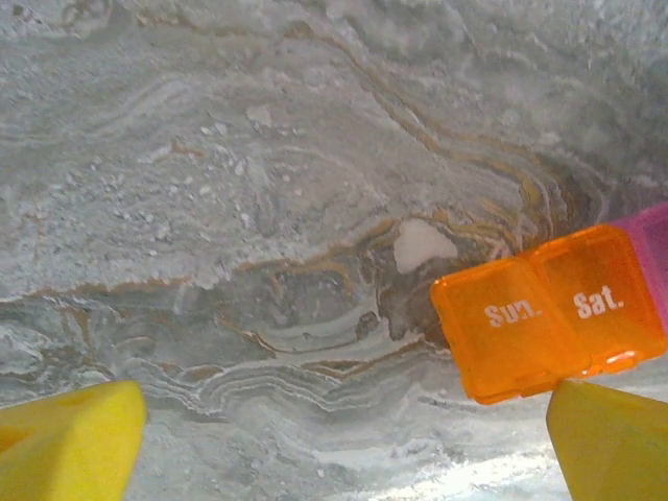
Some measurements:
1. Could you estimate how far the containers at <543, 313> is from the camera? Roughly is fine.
Approximately 118mm.
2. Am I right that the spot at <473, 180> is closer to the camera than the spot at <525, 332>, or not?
No.
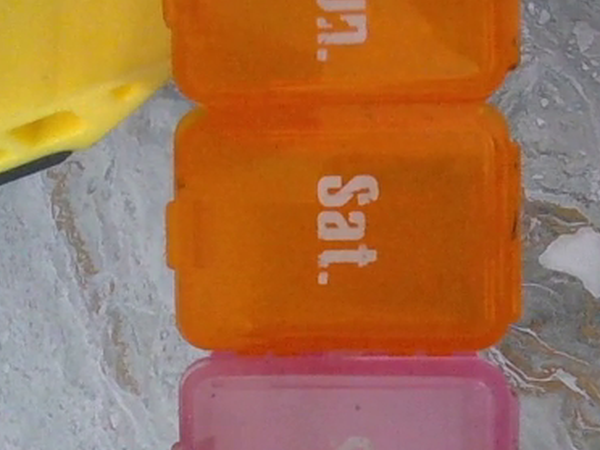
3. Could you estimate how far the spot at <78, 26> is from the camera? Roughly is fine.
Approximately 88mm.
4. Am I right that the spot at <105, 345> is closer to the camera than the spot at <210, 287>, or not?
No.
